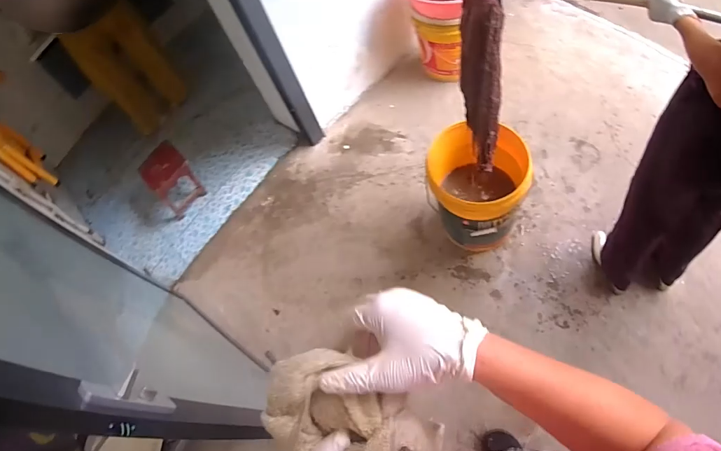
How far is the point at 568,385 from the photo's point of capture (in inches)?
11.15

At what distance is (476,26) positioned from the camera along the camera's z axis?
0.74 m

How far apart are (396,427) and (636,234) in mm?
1073

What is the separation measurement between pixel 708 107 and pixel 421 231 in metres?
1.07

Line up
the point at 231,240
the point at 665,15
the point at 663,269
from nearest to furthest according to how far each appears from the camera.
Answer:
the point at 665,15, the point at 663,269, the point at 231,240

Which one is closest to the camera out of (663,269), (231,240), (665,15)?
(665,15)

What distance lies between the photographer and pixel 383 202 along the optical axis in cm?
161.3

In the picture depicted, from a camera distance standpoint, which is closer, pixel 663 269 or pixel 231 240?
pixel 663 269

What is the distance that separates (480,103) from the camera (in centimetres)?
92.1

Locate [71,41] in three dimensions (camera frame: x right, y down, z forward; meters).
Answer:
(-1.312, -0.868, 1.481)

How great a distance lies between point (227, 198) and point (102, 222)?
775 mm

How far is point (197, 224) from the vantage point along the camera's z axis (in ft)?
5.78

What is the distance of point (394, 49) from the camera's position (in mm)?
1800

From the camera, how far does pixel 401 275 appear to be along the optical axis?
1452mm

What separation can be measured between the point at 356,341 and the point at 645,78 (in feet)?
7.10

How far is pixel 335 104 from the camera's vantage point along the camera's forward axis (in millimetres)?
1797

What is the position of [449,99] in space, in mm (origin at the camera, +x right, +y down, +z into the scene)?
(377, -569, 1838)

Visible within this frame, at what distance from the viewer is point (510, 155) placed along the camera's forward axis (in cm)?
117.2

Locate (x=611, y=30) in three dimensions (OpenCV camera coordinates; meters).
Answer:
(1.283, -1.120, 1.871)

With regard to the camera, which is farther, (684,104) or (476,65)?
(476,65)

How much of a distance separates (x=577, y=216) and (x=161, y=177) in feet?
5.50

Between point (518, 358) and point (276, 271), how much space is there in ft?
4.47

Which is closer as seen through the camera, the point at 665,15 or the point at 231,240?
the point at 665,15
